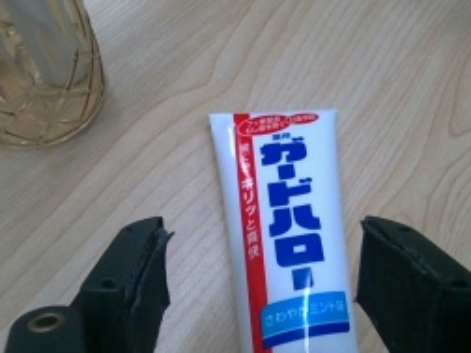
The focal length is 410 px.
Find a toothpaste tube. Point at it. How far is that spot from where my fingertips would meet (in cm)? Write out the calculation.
Where the fingertips would meet: pixel (257, 231), depth ~ 11.2 cm
Toothpaste tube: pixel (273, 146), depth ~ 17.5 cm
Ahead = object depth - fingertip depth = 17.5 - 11.2 = 6.3 cm
Right of the fingertips ~ 1.3 cm
Down from the fingertips ~ -3.6 cm
Total distance = sqrt(ahead**2 + right**2 + down**2) = sqrt(6.3**2 + 1.3**2 + (-3.6)**2) = 7.4 cm
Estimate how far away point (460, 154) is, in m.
0.198
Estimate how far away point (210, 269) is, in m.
0.176
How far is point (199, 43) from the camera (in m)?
0.220
